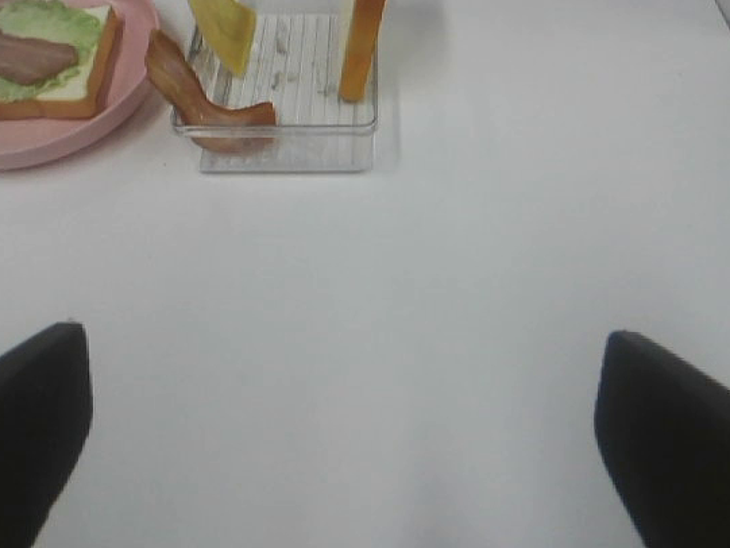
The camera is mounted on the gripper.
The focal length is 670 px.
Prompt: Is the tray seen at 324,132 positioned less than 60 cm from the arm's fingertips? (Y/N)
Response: Y

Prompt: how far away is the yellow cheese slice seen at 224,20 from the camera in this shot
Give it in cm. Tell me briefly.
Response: Looks like 51.5 cm.

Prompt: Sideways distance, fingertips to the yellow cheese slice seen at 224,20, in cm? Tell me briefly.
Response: From here, 8.6 cm to the left.

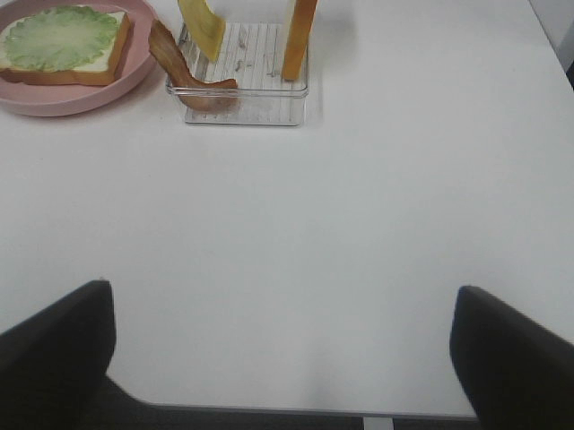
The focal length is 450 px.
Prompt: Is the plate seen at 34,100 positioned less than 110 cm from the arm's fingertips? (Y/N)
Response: Y

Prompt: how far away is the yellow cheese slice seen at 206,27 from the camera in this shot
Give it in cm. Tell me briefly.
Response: Looks like 49.8 cm.

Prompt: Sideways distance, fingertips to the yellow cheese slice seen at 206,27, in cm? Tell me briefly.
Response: From here, 8.0 cm to the left.

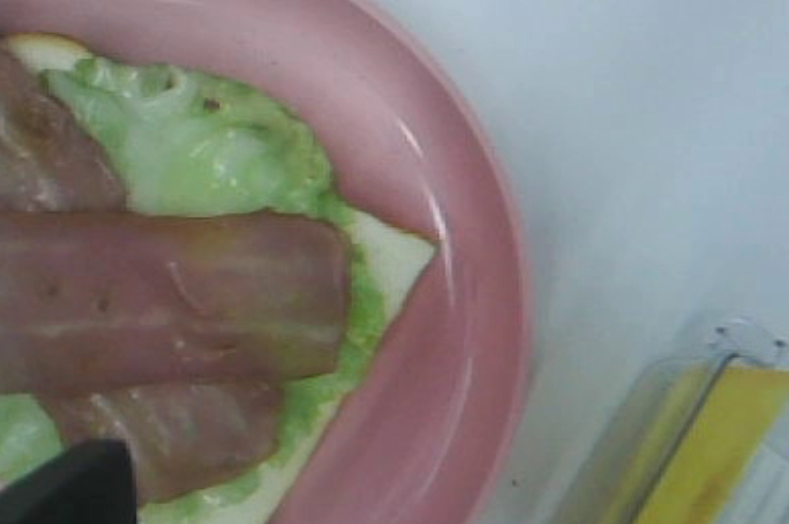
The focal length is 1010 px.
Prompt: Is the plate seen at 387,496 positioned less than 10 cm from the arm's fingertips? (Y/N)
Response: N

